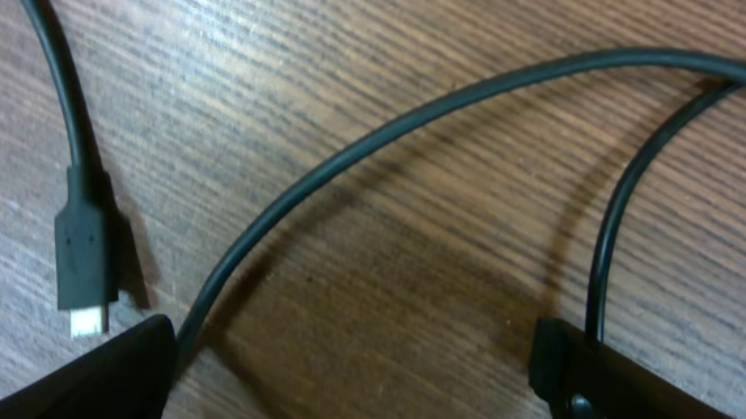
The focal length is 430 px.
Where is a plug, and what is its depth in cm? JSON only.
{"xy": [89, 218], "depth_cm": 9.9}
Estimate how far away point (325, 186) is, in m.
0.102
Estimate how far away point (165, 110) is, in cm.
10.6
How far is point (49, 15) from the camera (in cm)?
10.7
